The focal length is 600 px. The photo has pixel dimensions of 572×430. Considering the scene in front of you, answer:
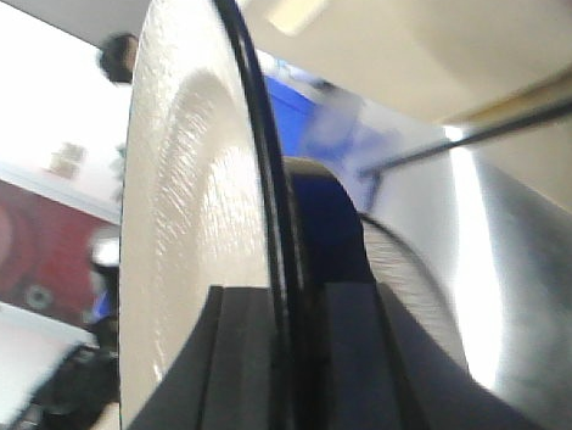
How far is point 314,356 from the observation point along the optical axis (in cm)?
9.5

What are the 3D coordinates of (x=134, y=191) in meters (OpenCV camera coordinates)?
(-0.066, -0.010, 0.262)

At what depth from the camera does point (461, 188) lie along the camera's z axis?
52.7 centimetres

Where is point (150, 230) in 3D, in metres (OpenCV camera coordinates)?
(-0.057, 0.007, 0.257)

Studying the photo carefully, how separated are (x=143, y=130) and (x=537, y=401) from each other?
27.9 cm

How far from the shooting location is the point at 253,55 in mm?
113

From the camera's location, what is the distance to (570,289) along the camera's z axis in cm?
37.8

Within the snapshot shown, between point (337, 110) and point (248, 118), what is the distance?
80.3 centimetres

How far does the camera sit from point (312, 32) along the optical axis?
1.630ft

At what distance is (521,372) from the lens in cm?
38.6

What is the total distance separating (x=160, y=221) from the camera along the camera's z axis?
0.823 feet

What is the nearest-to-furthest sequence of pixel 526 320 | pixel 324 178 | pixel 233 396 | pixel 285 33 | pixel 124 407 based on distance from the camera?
pixel 233 396 < pixel 324 178 < pixel 124 407 < pixel 526 320 < pixel 285 33

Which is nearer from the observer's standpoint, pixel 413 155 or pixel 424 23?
pixel 424 23

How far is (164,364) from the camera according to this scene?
24.3 centimetres

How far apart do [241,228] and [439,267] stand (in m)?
0.350

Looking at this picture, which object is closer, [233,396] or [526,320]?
[233,396]

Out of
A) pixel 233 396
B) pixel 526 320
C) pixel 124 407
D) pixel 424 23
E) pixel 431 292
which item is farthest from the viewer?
pixel 424 23

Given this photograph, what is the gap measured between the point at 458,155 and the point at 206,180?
1.254ft

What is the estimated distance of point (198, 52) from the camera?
18.3 centimetres

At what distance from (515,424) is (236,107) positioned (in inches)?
4.62

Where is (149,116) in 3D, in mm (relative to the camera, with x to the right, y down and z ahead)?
(-55, -39, 238)

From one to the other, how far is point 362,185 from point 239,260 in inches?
20.96

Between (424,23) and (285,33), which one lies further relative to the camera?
(285,33)
